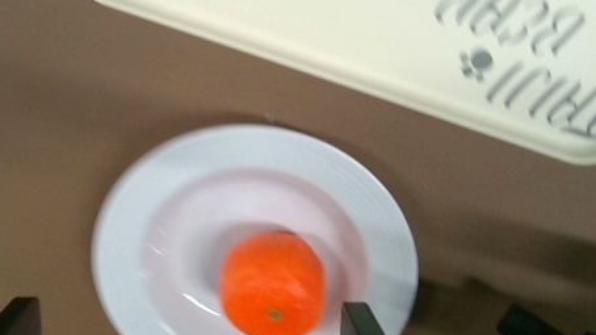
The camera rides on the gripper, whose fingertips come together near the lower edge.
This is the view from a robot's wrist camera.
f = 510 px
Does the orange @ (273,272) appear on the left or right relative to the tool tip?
right
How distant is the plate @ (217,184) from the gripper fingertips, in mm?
190 mm
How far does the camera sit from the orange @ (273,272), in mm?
324 mm
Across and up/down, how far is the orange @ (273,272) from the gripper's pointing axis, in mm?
42 mm to the right and 38 mm down
